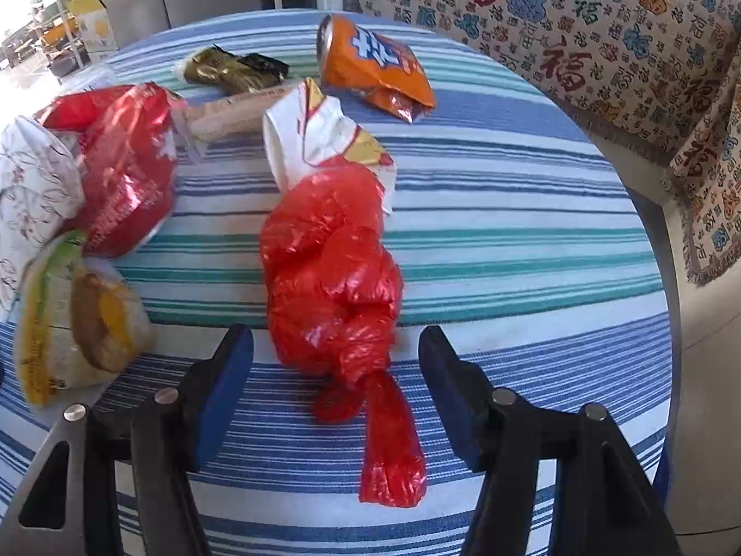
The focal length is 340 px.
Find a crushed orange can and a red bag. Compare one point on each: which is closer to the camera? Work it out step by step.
Crushed orange can: at (357, 59), depth ≈ 19.0 cm
Red bag: at (335, 285), depth ≈ 10.7 cm
Compare the depths: 10.7 < 19.0
Answer: red bag
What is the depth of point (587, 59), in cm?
51.5
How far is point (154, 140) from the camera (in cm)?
14.8
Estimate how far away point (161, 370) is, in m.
0.126
